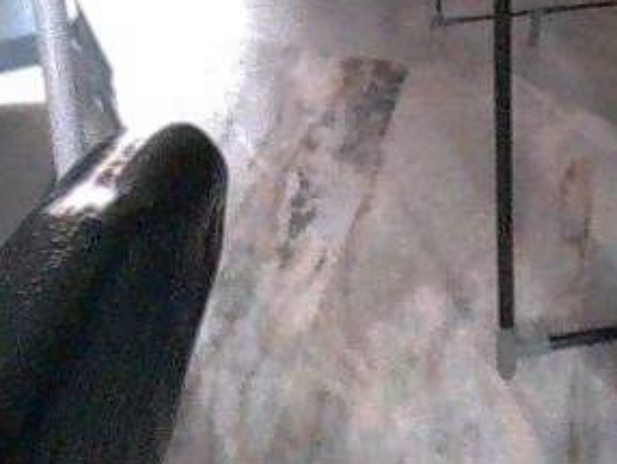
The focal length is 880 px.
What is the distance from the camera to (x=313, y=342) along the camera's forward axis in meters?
0.975

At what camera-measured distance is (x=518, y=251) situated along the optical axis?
40.52 inches

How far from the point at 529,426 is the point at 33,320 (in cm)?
88.4

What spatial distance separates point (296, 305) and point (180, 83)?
40.6 cm

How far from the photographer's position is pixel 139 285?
79mm

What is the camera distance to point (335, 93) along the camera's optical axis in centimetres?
121.4

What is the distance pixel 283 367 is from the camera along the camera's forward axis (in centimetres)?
95.9

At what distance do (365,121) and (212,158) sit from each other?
3.580ft

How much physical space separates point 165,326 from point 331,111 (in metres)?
1.121

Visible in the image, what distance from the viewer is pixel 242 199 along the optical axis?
1105 mm

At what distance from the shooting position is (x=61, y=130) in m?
0.605

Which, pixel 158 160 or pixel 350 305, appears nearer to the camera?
pixel 158 160

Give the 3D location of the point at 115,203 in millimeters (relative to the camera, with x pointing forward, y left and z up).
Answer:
(81, 17, 3)

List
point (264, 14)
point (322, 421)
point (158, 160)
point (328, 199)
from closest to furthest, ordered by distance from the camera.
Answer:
point (158, 160)
point (322, 421)
point (328, 199)
point (264, 14)

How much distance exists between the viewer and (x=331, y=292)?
1.013 m

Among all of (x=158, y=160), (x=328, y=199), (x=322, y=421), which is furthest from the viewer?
(x=328, y=199)

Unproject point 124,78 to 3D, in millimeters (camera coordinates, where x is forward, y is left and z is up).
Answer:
(1248, 250, 213)

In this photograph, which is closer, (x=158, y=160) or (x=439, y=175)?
(x=158, y=160)

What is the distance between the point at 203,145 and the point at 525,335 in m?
0.907

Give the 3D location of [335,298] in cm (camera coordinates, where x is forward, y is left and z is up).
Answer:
(100.6, -3.2, -7.3)

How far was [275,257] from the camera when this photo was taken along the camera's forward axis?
104.8cm

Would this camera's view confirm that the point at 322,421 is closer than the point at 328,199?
Yes

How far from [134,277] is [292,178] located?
104.8cm
